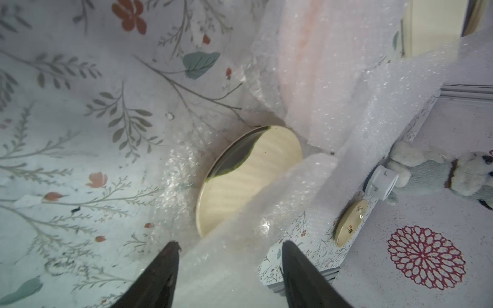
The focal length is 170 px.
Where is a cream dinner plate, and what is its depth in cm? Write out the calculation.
Location: (264, 153)
Edge pixels: (196, 207), (292, 132)
Size in the image = √((292 - 196)² + (207 - 132)²) = 122 px
Real size ≈ 13.1 cm
Distance = focal length · real size / size in the image = 170 · 13.1 / 122 = 18.3 cm
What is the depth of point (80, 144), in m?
0.111
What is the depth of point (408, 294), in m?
0.575
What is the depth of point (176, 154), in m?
0.146
